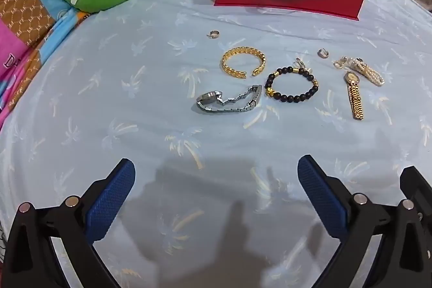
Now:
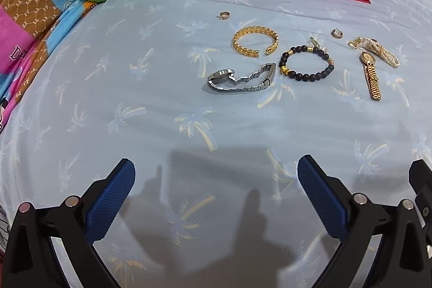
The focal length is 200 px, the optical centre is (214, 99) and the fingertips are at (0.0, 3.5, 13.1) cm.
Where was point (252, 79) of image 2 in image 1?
[239, 100]
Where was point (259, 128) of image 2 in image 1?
[244, 148]
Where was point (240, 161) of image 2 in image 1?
[226, 178]
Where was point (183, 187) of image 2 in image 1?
[173, 201]
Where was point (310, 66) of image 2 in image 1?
[295, 88]
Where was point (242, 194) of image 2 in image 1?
[227, 207]
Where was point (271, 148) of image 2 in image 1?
[254, 167]
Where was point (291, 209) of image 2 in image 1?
[273, 223]
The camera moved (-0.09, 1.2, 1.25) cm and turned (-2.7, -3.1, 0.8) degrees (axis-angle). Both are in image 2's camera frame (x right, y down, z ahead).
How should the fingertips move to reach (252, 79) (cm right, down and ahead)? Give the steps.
Match in image 1: (239, 100)
Lens distortion: small
Corrected for the turn = (239, 100) rotated by (2.7, 3.1, -0.8) degrees = (250, 90)
Shift in y = 90 - 79 = 11 px
Pixels from centre = 90 - 99 = -9 px
Depth = (focal length * move down - pixels from centre * move ahead) / shift = (200 * 1.2 - (-9) * 1.25) / 11 = (240 - (-11.25)) / 11 = 251.25 / 11 = 22.8 cm
Right of the camera ≈ 4.5 cm
Down from the camera ≈ -2.4 cm
From the fingertips = (right, down, depth) - fingertips = (4.5, -2.4, 22.8) - (0.0, 3.5, 13.1) = (4.5, -5.9, 9.7) cm
Between the fingers? no
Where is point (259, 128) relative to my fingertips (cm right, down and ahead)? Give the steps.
Match in image 1: (244, 148)
Lens distortion: small
Corrected for the turn = (244, 148) rotated by (2.7, 3.1, -0.8) degrees = (255, 138)
Shift in y = 138 - 128 = 10 px
Pixels from centre = 138 - 99 = 39 px
Depth = (focal length * move down - pixels from centre * move ahead) / shift = (200 * 1.2 - 39 * 1.25) / 10 = (240 - 48.75) / 10 = 191.25 / 10 = 19.1 cm
Right of the camera = (x - centre x) * depth / focal length = (259 - 214) * 19.1 / 200 = 4.3 cm
Down from the camera = (y - centre y) * depth / focal length = (128 - 99) * 19.1 / 200 = 2.8 cm
From the fingertips = (right, down, depth) - fingertips = (4.3, 2.8, 19.1) - (0.0, 3.5, 13.1) = (4.3, -0.7, 6.0) cm
Between the fingers? no
